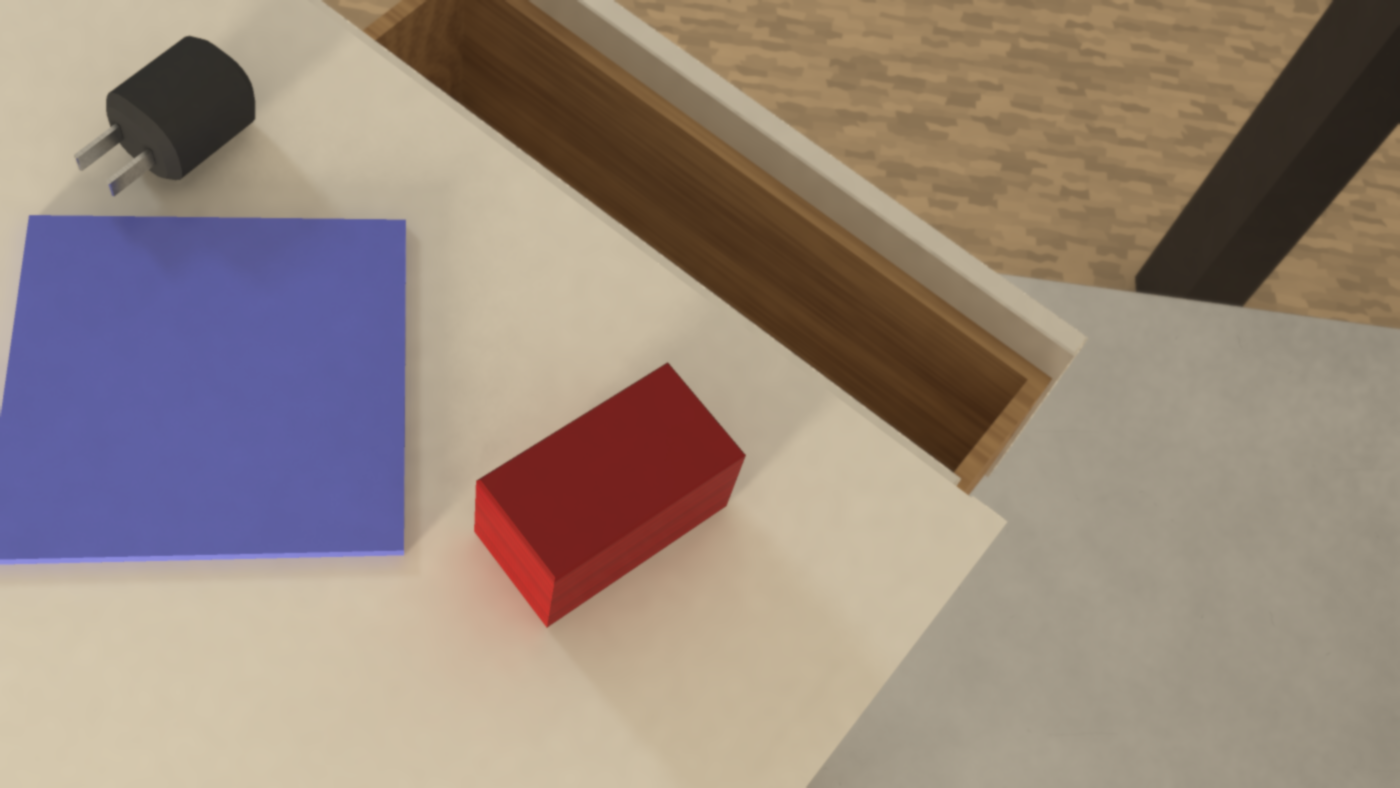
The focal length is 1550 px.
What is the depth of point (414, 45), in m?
0.74
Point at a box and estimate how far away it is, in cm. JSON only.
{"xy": [606, 492], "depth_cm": 39.0}
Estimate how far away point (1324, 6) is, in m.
2.41
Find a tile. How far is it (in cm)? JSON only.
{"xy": [205, 390], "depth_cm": 42.1}
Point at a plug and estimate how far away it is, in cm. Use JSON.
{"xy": [174, 113], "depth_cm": 43.4}
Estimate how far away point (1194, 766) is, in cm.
101.2
